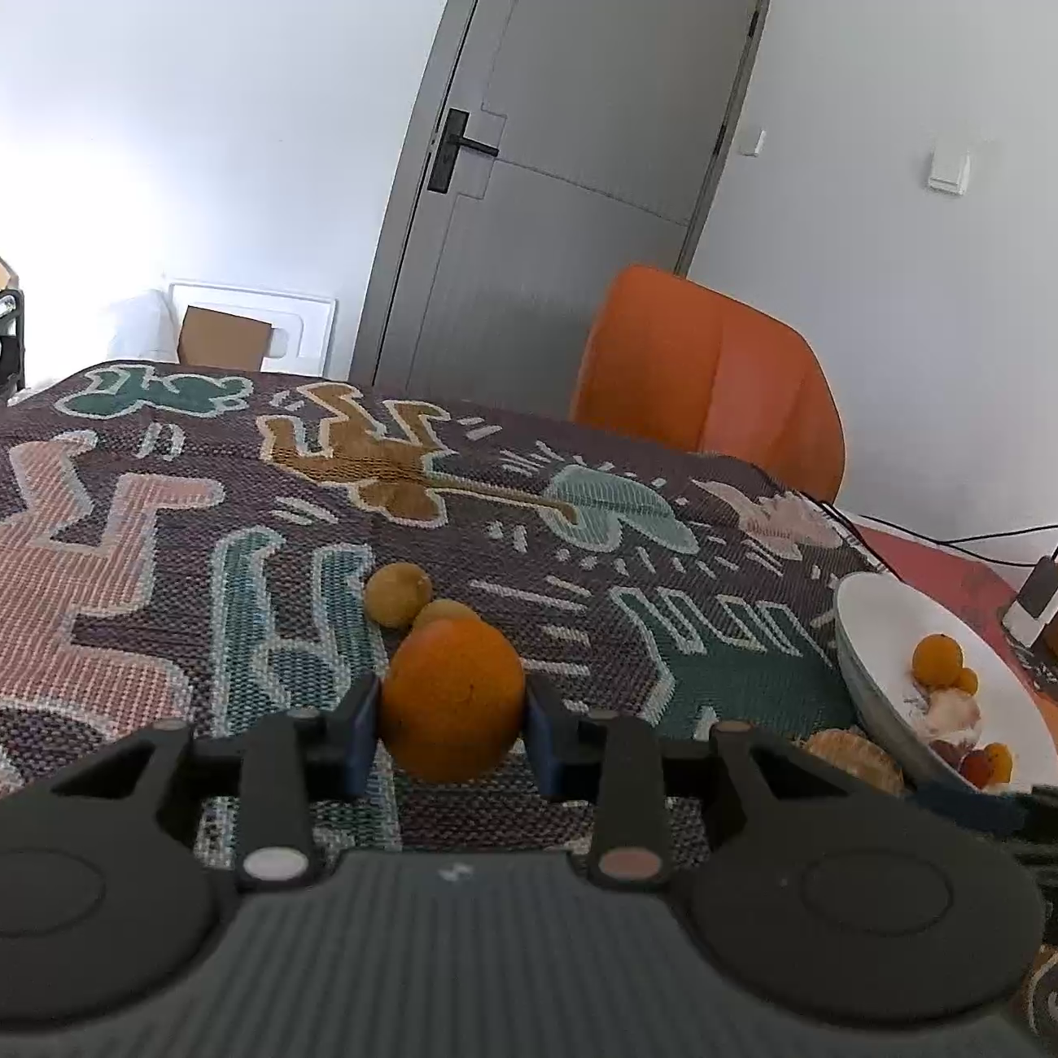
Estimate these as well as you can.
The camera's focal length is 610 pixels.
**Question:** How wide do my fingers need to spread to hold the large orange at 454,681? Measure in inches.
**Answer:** Around 1.2 in across.

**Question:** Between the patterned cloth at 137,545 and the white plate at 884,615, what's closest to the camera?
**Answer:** The patterned cloth, it seems.

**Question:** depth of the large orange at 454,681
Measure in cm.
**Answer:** The camera is 12.4 cm from the large orange at 454,681.

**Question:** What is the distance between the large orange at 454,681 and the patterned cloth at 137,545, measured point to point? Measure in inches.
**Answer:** Straight line: 7.2 in.

